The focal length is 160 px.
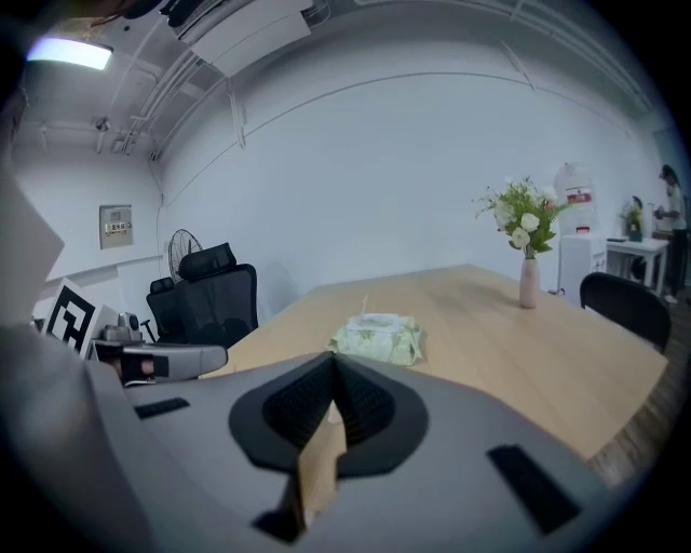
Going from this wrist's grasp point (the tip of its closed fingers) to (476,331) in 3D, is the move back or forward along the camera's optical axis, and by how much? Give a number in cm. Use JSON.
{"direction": "forward", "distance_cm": 17.3}

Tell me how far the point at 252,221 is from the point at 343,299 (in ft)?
3.25

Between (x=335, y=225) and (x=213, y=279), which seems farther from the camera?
(x=335, y=225)

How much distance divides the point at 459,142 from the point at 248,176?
1.49 metres

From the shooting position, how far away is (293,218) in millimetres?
1057

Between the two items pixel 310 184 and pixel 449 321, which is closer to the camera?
pixel 449 321

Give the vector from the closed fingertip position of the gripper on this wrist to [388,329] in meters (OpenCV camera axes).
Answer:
(0.094, 0.043, 0.167)

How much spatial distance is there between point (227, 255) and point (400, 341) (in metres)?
0.91

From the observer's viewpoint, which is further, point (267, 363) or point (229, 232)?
point (229, 232)

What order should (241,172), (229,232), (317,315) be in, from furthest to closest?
(229,232) → (241,172) → (317,315)

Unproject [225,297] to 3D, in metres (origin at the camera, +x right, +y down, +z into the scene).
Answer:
(-0.619, 0.119, 0.776)

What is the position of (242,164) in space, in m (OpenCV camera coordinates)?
(-0.798, -0.917, 1.074)

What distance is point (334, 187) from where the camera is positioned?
0.94 meters

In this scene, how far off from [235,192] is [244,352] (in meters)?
1.32

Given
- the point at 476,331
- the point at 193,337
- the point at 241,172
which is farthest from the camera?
the point at 241,172

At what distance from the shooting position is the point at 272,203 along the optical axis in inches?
42.33

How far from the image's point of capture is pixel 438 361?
241 millimetres

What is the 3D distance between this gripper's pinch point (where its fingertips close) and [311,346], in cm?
31.1

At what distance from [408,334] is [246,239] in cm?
134.0

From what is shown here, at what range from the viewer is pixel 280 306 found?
49.01 inches

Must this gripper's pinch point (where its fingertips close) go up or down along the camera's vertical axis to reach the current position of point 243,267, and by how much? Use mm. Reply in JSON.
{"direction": "up", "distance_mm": 99}

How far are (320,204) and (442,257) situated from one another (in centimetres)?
81.3

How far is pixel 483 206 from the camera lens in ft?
2.37

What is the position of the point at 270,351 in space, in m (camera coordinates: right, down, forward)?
(-0.179, 0.199, 0.385)

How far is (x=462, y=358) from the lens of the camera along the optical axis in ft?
0.75

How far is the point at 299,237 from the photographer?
3.519 ft

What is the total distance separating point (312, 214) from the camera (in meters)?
1.01
